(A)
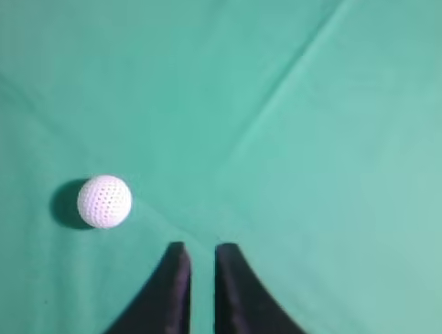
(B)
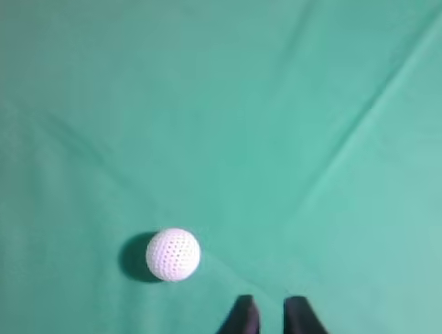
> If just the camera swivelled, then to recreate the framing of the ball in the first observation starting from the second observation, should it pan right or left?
right
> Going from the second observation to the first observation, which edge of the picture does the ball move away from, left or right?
right
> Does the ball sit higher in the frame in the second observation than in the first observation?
no
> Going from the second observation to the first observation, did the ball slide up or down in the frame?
up
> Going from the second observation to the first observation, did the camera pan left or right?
right
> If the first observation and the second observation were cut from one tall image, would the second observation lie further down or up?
up
